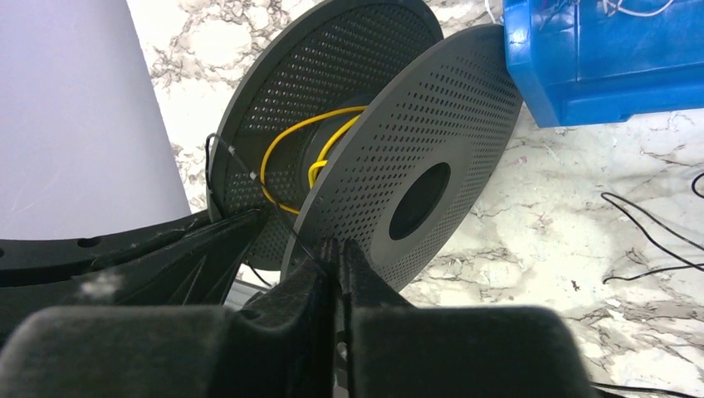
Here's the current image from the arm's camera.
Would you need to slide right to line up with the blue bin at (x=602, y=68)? yes
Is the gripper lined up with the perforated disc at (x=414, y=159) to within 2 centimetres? no
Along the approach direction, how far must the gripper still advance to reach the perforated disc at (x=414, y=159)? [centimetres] approximately 4 centimetres
